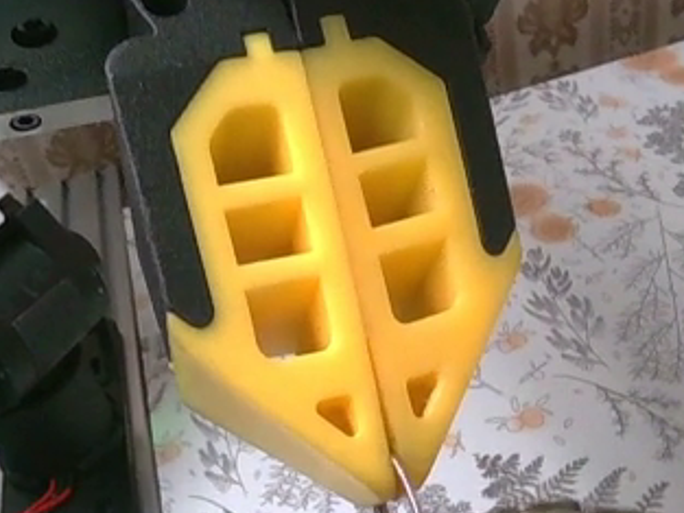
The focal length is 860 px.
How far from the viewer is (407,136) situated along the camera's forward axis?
12.3 centimetres

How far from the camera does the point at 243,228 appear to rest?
0.115 metres

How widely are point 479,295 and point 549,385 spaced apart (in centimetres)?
35.4

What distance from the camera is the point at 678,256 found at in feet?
1.694

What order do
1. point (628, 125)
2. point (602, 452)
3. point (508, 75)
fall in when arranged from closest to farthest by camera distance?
point (602, 452), point (628, 125), point (508, 75)

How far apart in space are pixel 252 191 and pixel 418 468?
0.144ft

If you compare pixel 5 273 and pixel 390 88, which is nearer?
pixel 390 88

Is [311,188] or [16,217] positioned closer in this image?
[311,188]

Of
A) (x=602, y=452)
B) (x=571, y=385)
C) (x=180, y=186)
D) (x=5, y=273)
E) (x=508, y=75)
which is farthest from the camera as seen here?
(x=508, y=75)

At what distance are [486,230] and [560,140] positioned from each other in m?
0.547

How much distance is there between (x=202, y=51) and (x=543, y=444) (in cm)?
35.5

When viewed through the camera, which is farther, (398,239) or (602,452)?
(602,452)

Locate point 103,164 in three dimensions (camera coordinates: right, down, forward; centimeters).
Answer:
(-20.4, -7.8, 72.9)

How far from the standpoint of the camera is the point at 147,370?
521mm

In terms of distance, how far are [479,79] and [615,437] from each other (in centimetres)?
34.1

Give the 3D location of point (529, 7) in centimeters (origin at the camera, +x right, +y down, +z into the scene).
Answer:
(16.6, -22.0, 75.5)

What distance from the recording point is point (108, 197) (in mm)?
687

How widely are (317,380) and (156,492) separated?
14.28 inches

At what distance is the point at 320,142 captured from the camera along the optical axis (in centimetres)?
11.5

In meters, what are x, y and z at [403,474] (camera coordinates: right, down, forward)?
(0.008, 0.030, 0.115)

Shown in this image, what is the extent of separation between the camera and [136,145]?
110mm

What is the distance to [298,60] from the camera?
0.377 feet

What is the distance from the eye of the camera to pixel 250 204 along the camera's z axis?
11.2cm
